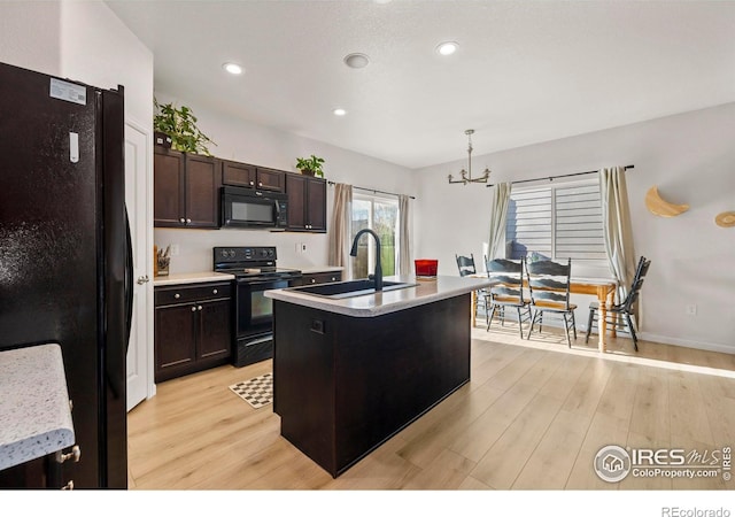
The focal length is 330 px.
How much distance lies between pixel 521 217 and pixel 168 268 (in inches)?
190

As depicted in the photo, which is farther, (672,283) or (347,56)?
(672,283)

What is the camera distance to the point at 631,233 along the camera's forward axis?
164 inches

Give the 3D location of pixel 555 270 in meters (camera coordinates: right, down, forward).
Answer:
(2.17, 0.14, 3.82)

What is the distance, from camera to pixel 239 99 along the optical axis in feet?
11.1

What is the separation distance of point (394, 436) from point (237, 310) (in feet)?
6.28

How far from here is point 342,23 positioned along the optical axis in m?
2.25

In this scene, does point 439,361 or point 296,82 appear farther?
point 296,82

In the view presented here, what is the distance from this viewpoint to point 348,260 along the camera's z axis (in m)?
5.08

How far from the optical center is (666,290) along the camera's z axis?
397 cm

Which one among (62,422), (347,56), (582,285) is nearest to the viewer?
(62,422)

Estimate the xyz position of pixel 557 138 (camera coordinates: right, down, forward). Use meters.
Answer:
(2.69, -1.70, 4.68)

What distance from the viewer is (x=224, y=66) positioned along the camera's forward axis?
278 centimetres

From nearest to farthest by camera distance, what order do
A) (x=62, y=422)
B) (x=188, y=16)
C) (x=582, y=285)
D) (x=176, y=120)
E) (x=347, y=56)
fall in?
1. (x=62, y=422)
2. (x=188, y=16)
3. (x=347, y=56)
4. (x=176, y=120)
5. (x=582, y=285)

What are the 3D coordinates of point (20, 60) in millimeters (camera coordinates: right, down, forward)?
(-1749, -997, 1663)

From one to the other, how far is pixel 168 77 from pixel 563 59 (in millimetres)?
3377

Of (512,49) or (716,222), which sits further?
(716,222)

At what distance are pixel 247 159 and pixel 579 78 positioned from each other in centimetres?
355

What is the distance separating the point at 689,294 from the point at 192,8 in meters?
5.53

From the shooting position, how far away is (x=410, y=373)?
2.20 m

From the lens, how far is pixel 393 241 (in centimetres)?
613

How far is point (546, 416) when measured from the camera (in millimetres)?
2338

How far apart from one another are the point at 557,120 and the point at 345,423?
4.15 m
